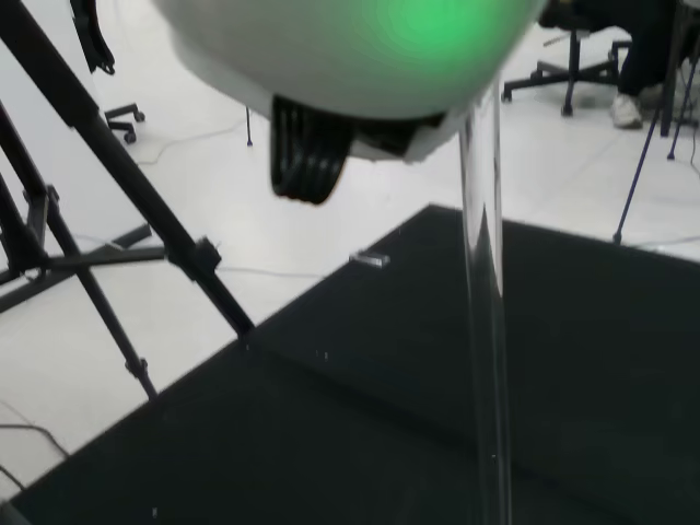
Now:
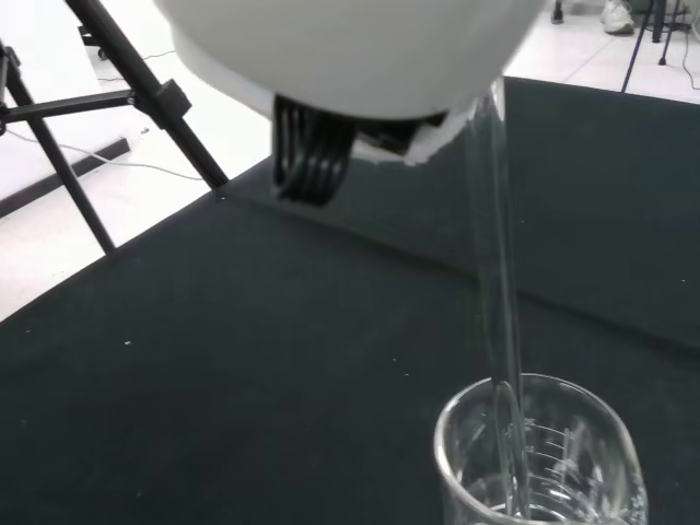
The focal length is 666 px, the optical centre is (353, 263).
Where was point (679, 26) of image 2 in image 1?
[687, 122]
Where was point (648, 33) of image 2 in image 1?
[657, 127]
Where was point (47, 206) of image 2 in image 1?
[70, 292]
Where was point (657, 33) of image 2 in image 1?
[666, 128]
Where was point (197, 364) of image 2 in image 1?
out of view
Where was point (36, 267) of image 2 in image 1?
[56, 355]
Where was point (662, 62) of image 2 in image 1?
[670, 157]
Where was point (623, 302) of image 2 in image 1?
[630, 490]
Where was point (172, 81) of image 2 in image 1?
[205, 239]
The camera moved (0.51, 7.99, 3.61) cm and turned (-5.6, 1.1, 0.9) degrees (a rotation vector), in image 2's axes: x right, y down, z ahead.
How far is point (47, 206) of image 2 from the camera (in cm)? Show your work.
In image 1: (70, 292)
Lens distortion: small
Without the rotation = (70, 292) rotated by (5.6, -1.1, -0.9) degrees = (55, 231)
Disparity in y = 231 - 206 = 25 px
Pixels from centre = 231 - 263 = -32 px
Depth = (focal length * move down - pixels from centre * move ahead) / disparity = (666 * 7.99 - (-32) * 3.61) / 25 = (5321.34 - (-115.52)) / 25 = 5436.86 / 25 = 217.5 cm
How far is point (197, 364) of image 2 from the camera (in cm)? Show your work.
In image 1: out of view, so can't triangulate
Estimated depth ~ 43.2 cm
